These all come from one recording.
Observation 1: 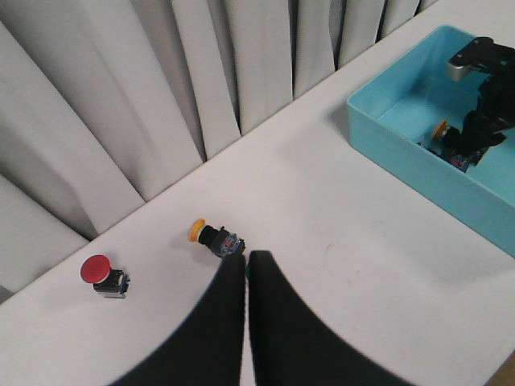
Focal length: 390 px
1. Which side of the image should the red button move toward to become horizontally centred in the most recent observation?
right
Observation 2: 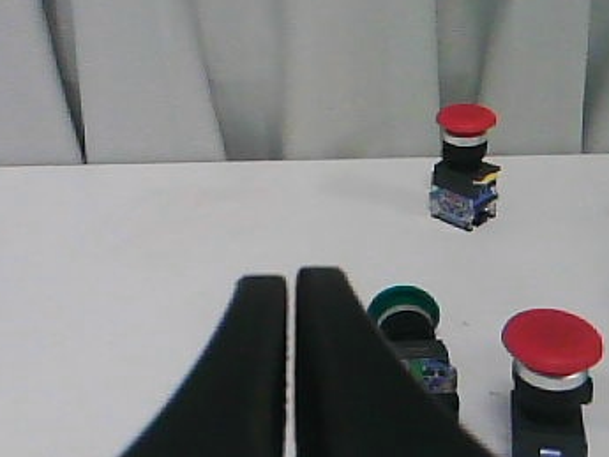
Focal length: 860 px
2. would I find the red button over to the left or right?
right
